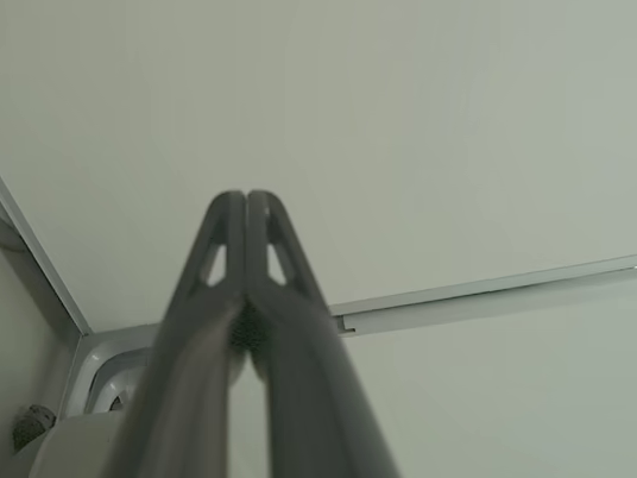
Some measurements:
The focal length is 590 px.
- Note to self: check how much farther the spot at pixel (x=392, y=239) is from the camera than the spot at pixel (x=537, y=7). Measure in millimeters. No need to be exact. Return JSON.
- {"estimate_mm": 207}
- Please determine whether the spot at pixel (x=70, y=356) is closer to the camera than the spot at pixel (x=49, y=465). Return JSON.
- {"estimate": false}
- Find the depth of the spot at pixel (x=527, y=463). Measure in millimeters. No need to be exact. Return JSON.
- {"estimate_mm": 1222}
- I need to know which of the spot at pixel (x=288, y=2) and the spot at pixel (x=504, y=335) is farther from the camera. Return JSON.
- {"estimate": "spot at pixel (x=504, y=335)"}
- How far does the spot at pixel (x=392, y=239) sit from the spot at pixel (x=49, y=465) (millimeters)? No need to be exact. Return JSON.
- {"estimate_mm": 534}
